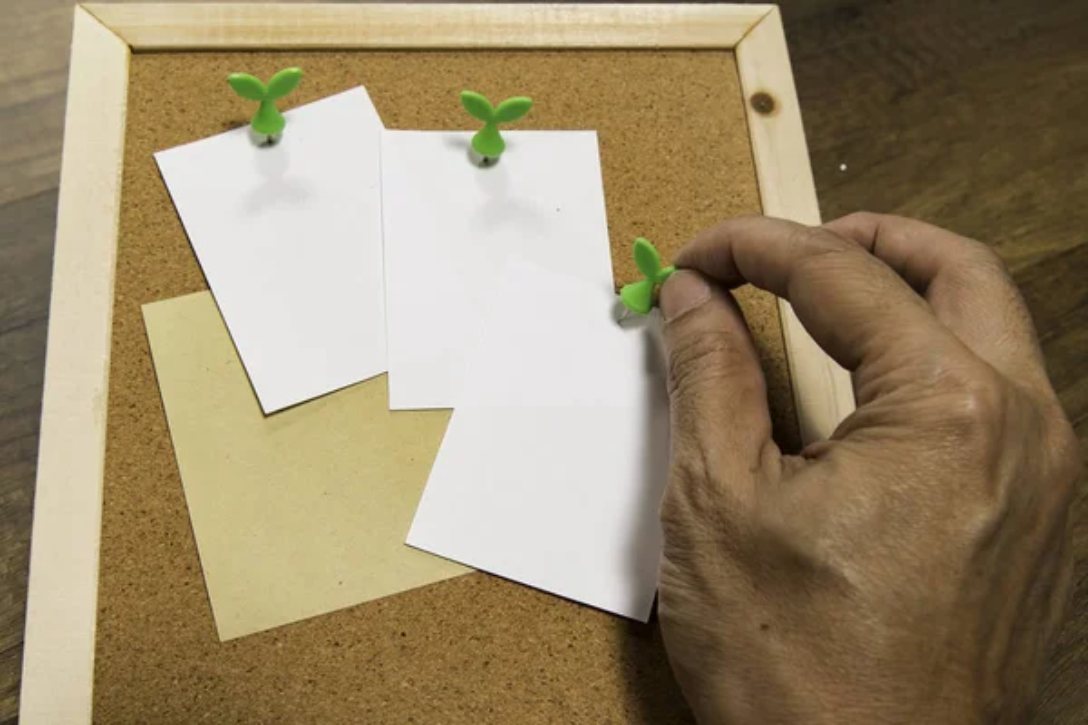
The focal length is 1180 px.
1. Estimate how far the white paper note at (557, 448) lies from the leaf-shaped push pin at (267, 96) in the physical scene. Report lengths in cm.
Approx. 13.2 cm
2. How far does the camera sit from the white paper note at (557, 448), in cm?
Approx. 32.3 cm
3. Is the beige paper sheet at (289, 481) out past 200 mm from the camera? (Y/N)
Y
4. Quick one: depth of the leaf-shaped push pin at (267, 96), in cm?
Approx. 34.0 cm
